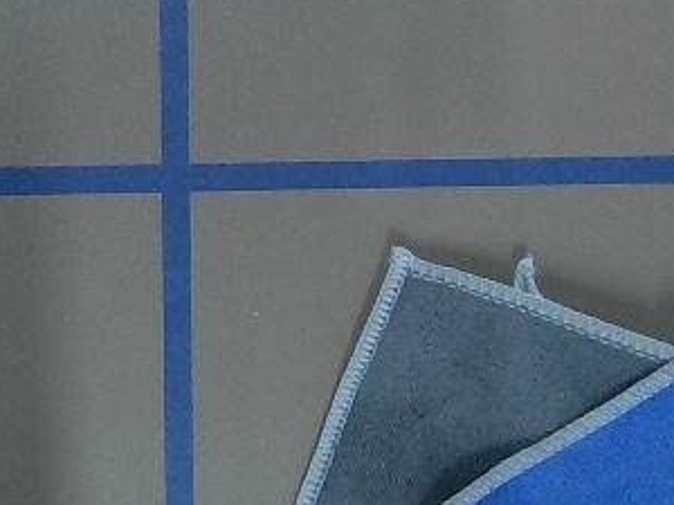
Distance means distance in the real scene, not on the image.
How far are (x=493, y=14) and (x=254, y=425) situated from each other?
17.1 cm

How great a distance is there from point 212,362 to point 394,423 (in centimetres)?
6.8

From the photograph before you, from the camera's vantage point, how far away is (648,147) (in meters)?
0.386

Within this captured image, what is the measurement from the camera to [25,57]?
0.359 meters

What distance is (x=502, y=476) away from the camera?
0.363 metres

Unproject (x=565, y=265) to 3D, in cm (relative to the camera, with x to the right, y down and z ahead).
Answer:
(8.2, 0.5, 38.3)

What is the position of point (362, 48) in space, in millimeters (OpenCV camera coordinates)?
(9, -74, 374)

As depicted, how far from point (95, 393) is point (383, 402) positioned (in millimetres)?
101

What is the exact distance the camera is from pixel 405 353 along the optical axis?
36.4 centimetres

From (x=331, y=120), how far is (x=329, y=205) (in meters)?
0.031

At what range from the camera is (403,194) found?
37.6 cm

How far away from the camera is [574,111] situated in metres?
0.383

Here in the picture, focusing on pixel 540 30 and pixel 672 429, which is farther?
pixel 540 30

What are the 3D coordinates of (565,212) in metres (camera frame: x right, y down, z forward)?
(0.082, -0.015, 0.383)

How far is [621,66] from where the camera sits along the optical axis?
15.15 inches

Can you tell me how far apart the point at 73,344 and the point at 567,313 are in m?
0.171

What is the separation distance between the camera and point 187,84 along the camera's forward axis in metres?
0.366

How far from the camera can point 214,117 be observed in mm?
367

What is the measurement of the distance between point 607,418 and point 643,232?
0.071 meters
